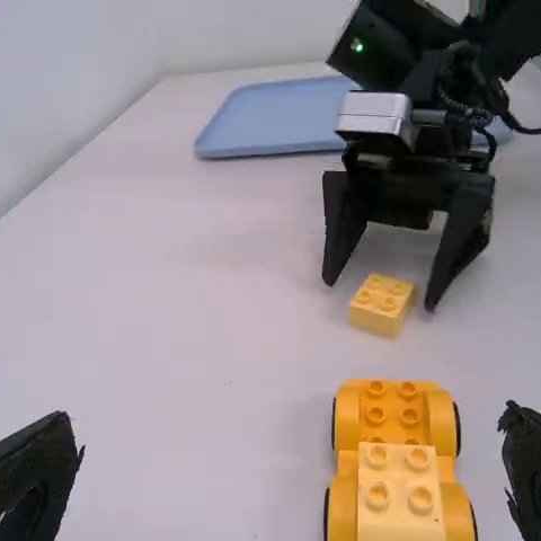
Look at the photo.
From the hand camera, give the paler yellow block @ x=400, y=497's vertical offset from the gripper centerline.
About 7.9 centimetres down.
Lateral offset, tool tip to the paler yellow block @ x=400, y=497?
Probably 4.3 centimetres to the right.
How far is it, along the gripper's heading, from the fingertips to the paler yellow block @ x=400, y=497?
Close to 4.4 centimetres.
